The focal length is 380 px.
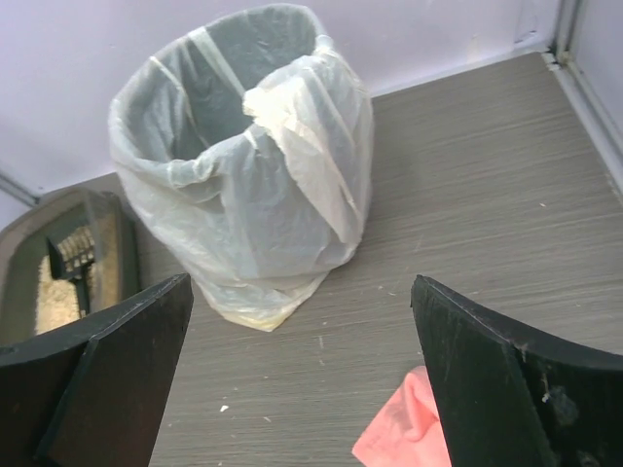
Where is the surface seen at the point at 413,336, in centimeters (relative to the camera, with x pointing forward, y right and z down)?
(45.1, 12.6, 11.6)

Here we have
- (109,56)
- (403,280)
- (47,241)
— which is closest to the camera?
(403,280)

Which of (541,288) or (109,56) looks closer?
(541,288)

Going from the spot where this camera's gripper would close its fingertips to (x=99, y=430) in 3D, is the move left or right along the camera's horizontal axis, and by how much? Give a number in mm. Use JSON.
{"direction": "left", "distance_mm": 44}

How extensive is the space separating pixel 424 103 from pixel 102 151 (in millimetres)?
680

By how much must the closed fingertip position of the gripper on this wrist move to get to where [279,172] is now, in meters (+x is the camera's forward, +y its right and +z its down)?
(0.180, -0.020, -0.074)

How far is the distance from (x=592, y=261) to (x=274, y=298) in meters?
0.37

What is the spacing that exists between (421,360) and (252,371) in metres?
0.22

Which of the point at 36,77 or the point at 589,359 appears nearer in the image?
the point at 589,359

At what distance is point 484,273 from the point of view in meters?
0.46

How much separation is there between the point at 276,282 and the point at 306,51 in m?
0.26

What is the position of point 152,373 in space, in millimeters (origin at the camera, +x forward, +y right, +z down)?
(114, -46, 40)

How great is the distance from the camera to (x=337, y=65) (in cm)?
31.8

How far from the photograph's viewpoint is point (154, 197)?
0.41 meters

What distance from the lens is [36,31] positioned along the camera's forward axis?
0.62 metres

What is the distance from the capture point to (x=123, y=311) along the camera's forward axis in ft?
0.34

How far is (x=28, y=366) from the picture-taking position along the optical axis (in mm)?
64

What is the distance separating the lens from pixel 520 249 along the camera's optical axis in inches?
17.98

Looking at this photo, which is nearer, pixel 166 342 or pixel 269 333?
pixel 166 342

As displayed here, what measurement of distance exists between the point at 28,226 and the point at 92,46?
0.37 meters

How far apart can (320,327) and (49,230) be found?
0.60 metres

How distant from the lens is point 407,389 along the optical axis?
1.259 ft

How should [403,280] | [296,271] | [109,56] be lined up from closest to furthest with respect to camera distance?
[296,271]
[403,280]
[109,56]

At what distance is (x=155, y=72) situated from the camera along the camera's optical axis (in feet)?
1.47

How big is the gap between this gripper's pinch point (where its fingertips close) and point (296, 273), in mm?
281

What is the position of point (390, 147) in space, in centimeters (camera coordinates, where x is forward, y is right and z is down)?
(60.4, 13.4, -14.3)

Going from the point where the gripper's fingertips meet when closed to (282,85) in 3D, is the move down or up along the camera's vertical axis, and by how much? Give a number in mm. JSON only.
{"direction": "up", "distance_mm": 141}
